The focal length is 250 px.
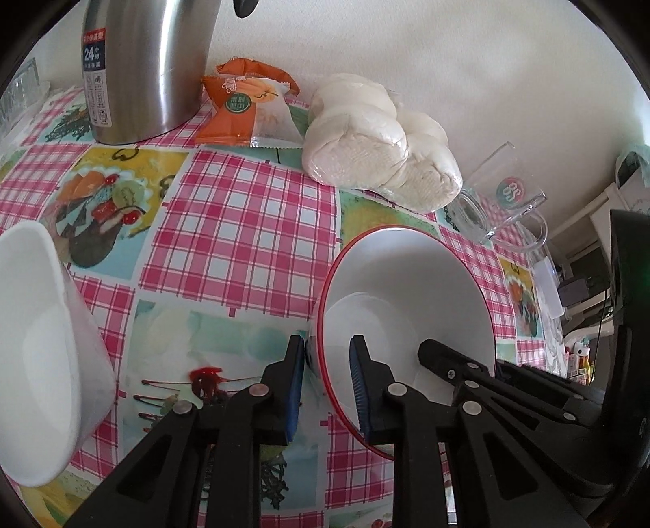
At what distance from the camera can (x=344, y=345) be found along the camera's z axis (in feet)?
0.474

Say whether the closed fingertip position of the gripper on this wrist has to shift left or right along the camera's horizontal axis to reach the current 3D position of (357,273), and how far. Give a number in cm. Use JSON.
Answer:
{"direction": "right", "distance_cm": 1.9}

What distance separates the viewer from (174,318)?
12.2 centimetres

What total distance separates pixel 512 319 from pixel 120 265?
392mm

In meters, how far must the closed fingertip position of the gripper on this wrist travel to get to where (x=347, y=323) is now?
0.022

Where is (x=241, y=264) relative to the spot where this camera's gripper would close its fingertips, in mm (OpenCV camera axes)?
(-51, -44, 19)

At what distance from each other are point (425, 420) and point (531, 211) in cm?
27.6

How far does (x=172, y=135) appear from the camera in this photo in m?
0.169

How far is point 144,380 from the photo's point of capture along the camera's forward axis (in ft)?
0.335

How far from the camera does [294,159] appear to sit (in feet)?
0.660

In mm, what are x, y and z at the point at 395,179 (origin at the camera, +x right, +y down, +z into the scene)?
(60, -85, 194)

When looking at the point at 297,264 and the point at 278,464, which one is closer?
the point at 278,464

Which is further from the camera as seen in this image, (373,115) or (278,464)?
(373,115)

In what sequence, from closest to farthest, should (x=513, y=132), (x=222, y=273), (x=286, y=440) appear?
(x=286, y=440), (x=222, y=273), (x=513, y=132)

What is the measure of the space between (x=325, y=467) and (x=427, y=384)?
3.23 inches

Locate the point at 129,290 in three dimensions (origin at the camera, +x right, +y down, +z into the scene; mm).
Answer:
(-116, 6, 116)

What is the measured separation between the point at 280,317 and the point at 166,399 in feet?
0.277

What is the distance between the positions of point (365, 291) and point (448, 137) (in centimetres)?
33.7

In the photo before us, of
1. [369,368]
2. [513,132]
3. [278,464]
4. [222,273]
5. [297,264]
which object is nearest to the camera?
[369,368]

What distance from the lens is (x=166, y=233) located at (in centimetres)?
13.7

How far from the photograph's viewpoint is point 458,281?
0.429 feet

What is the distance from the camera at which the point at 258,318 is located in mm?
142

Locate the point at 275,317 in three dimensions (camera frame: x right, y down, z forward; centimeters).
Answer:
(-2.9, 2.2, 14.6)

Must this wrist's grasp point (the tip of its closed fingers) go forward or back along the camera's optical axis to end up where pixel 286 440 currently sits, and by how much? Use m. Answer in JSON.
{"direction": "back", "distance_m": 0.067}

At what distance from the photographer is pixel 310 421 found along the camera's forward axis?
0.423 ft

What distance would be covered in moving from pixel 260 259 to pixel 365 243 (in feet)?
0.233

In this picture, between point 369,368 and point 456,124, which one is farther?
point 456,124
